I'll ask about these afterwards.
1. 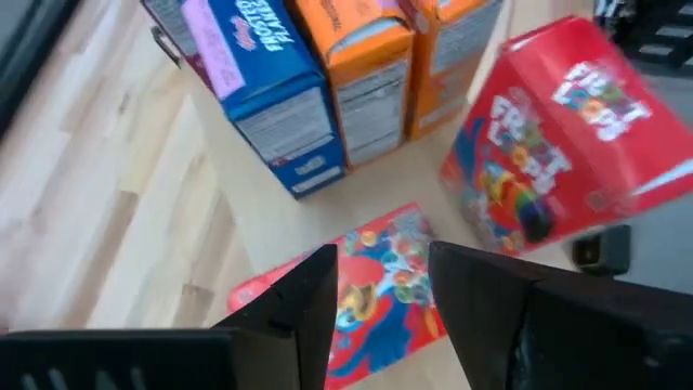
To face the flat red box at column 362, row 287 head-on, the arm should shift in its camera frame down.
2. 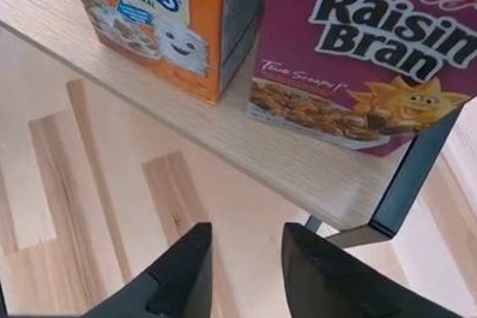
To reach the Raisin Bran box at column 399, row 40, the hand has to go right.
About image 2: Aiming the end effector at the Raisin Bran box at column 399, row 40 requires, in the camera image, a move up.
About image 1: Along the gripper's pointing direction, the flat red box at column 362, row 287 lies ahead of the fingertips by 79 mm.
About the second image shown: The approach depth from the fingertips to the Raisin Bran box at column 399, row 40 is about 19 mm.
